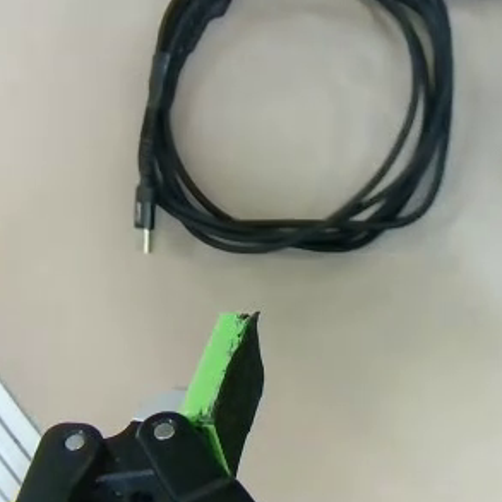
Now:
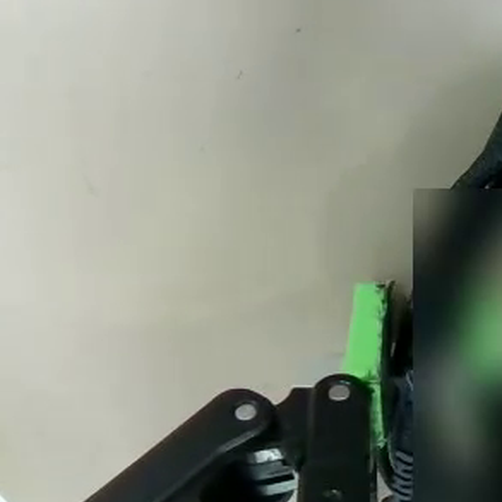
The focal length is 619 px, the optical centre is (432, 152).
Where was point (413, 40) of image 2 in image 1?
out of view
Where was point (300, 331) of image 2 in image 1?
[133, 99]
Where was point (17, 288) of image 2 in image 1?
out of view
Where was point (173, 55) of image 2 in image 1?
out of view
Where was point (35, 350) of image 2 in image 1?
out of view
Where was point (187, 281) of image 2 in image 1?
[85, 82]
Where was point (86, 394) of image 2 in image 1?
[19, 167]
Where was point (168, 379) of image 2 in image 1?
[65, 143]
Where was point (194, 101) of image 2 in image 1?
out of view
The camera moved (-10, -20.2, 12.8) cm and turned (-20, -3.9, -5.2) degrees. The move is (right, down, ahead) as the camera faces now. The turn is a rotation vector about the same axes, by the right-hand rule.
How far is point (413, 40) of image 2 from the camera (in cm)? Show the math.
Same point in image 1: out of view, so can't triangulate
Estimated depth ≈ 15.1 cm
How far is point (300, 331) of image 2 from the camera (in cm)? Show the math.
Same point in image 1: (133, 99)
Lens distortion: too large to triangulate
Estimated depth ≈ 16.7 cm
